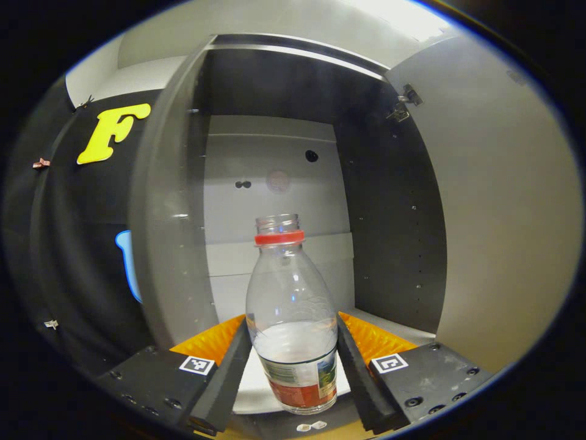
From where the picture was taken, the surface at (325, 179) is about 0.51 metres away.
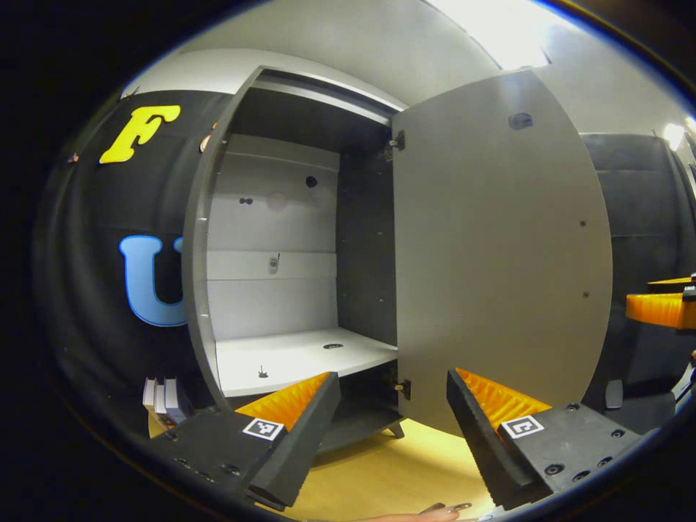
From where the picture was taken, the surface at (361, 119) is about 0.45 metres away.
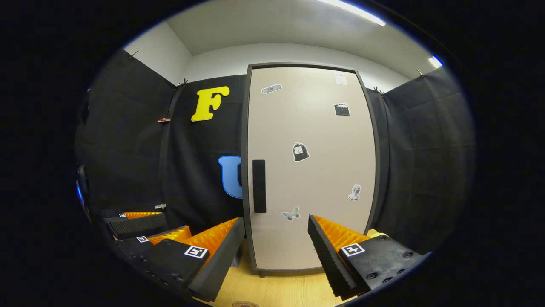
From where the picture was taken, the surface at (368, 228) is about 0.28 metres away.
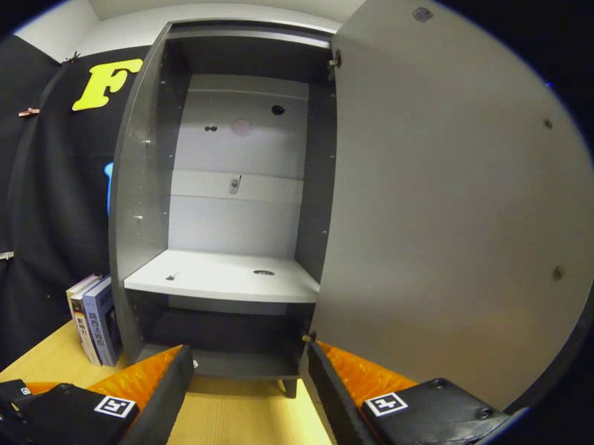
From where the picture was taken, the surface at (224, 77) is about 0.56 metres away.
